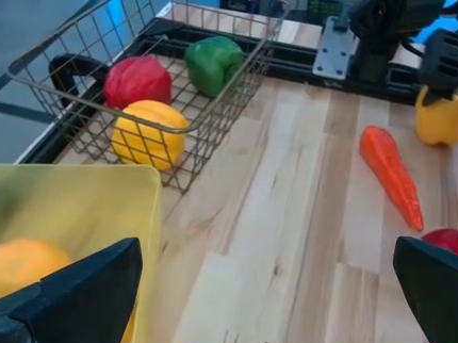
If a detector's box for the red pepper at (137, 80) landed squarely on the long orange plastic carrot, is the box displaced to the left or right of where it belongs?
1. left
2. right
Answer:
2
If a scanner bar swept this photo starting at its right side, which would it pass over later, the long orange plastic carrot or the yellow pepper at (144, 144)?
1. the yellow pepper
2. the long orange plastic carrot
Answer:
1
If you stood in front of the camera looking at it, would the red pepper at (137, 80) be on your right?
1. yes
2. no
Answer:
1
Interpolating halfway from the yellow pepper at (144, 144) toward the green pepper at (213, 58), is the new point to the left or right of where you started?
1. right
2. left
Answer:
1
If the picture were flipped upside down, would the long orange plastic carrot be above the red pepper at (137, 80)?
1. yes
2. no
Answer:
1
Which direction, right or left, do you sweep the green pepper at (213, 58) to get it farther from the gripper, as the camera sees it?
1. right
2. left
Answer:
2
